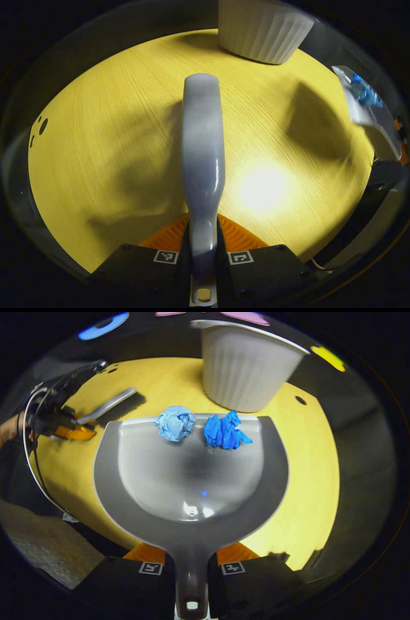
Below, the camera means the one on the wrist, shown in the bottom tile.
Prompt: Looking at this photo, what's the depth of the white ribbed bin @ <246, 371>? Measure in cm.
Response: 10.6

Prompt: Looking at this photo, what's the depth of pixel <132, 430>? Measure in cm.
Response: 13.9

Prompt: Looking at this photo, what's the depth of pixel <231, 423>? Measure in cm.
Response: 13.1

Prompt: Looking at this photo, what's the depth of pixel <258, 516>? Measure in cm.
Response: 10.3

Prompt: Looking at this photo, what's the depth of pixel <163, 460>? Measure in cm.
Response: 13.7

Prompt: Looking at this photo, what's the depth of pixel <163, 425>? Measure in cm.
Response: 11.9

